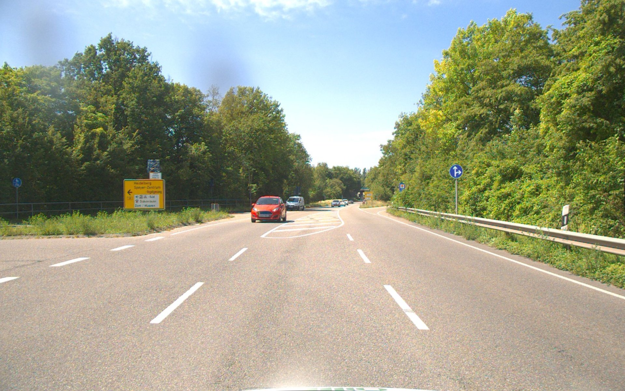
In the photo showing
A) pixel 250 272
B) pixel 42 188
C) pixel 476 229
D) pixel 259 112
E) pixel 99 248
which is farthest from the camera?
pixel 259 112

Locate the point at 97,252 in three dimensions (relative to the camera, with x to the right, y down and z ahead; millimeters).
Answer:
(-5634, 1472, 13454)

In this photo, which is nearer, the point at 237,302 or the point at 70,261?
the point at 237,302

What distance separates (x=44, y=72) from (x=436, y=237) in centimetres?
3492

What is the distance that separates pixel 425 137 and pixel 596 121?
1130 inches

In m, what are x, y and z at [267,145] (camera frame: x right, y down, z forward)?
(-6.94, -6.09, 72.03)

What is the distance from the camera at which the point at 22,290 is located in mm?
8137

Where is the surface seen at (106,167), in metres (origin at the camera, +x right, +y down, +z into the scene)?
(-16.37, -1.81, 40.82)

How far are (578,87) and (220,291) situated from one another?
14.1m

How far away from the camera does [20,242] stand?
17.2 metres

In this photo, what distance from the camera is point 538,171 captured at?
23131 mm

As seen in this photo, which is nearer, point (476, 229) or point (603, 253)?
point (603, 253)

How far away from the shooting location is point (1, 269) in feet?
34.0

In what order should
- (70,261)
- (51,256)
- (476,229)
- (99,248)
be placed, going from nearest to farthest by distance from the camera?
(70,261)
(51,256)
(99,248)
(476,229)

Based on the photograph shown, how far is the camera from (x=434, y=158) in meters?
41.5

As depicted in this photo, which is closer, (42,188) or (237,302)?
(237,302)

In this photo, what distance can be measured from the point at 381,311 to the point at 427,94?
39465 millimetres

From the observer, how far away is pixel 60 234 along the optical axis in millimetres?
19006

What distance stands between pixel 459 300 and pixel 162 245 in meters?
10.3

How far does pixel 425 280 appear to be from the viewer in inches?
377

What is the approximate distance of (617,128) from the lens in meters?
16.5

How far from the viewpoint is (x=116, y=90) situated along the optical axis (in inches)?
1949

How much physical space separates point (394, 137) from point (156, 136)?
1192 inches
